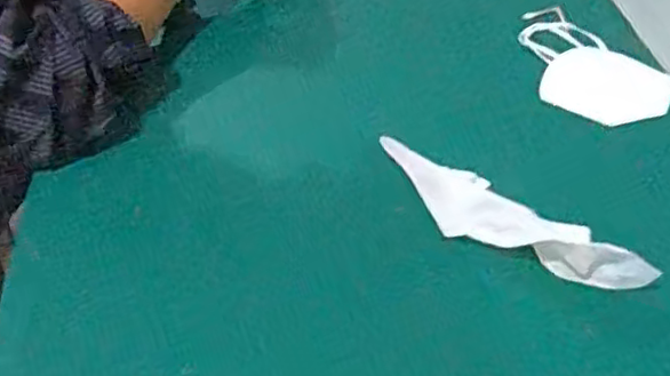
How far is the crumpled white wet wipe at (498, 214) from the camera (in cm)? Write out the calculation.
Opposite edges: (388, 155), (661, 272)
Actual size ≈ 22.7 cm
Size in pixels = √((661 - 388)² + (272 - 155)²) = 297 px
Focal length ≈ 710 px
Depth = focal length · actual size / size in pixels = 710 · 22.7 / 297 = 54.3 cm
